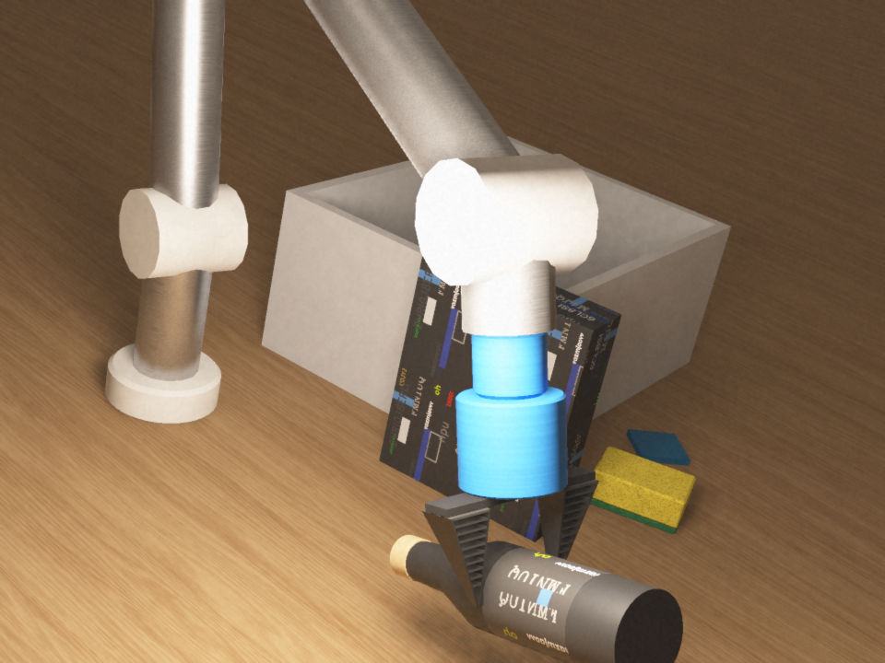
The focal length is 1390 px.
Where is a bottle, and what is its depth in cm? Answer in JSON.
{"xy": [553, 604], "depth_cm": 83.7}
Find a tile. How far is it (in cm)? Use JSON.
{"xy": [658, 447], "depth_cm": 137.7}
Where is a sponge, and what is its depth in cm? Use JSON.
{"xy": [642, 490], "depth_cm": 124.1}
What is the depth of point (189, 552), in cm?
107.9
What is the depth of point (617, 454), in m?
1.29
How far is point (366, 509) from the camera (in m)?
1.18
